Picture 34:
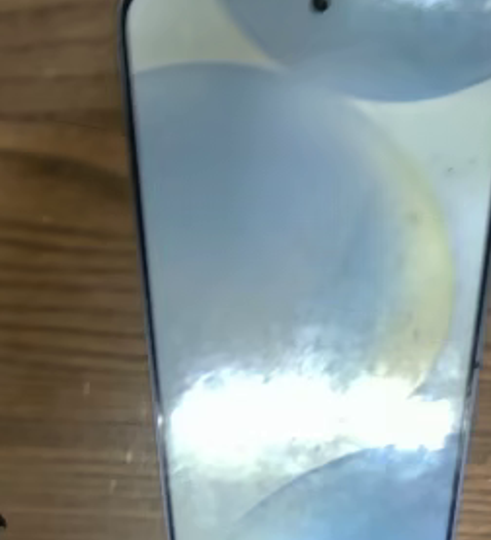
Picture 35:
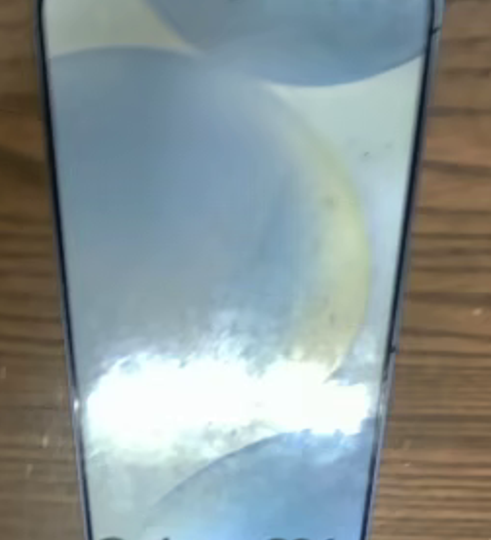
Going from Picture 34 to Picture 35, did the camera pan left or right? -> right
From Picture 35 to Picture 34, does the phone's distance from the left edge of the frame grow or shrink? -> grow
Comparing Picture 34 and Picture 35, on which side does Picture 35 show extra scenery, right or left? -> right
